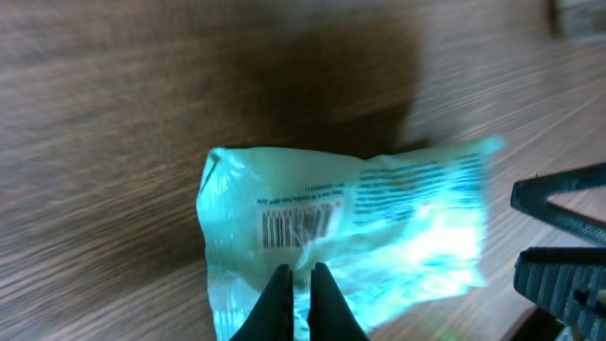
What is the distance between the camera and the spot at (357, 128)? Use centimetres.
Depth: 12.5cm.

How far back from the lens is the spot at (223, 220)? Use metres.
Approximately 0.098m.

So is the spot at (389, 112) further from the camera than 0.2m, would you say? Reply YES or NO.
NO

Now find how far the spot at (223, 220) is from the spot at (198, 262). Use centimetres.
About 1.7cm apart.

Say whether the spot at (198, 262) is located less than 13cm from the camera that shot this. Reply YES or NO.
YES

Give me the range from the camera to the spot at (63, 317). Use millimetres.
Maybe 83mm.

